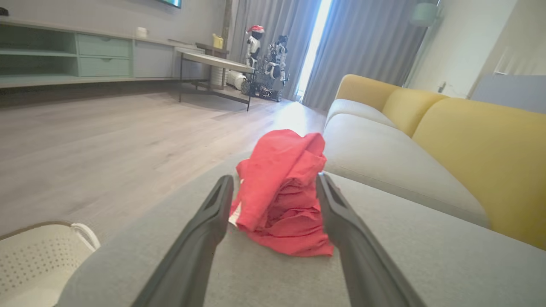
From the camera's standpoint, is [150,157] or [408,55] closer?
[150,157]

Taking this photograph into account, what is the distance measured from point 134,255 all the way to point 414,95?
2.22m

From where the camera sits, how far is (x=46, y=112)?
4.099 feet

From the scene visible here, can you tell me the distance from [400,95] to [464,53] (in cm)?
59.9

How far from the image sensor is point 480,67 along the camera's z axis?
4.872 ft

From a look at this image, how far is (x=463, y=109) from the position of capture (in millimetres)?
1065

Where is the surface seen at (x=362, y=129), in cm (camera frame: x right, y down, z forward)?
(51.0, -19.2, 118.4)

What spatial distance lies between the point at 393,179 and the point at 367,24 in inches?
137.28

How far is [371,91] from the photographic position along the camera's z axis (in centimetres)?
268.0

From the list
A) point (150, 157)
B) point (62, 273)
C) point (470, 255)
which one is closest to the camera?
point (470, 255)

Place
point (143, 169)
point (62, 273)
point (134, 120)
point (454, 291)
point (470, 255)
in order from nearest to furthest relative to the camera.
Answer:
point (454, 291)
point (470, 255)
point (62, 273)
point (143, 169)
point (134, 120)

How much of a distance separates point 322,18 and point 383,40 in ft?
3.40

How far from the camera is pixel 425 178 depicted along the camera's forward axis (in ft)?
2.33

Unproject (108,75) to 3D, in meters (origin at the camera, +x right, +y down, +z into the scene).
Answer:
(-1.331, -0.707, 1.632)

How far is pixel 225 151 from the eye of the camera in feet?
4.43

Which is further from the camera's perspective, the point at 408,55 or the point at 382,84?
the point at 408,55

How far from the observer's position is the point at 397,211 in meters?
0.42

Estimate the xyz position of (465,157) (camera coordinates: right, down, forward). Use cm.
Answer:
(85.9, -2.2, 90.2)

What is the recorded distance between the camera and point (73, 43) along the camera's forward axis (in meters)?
1.33

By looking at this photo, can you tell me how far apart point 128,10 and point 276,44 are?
6.714ft

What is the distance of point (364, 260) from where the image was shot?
0.202ft

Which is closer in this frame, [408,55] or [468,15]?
[468,15]

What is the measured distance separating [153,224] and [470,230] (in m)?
0.60
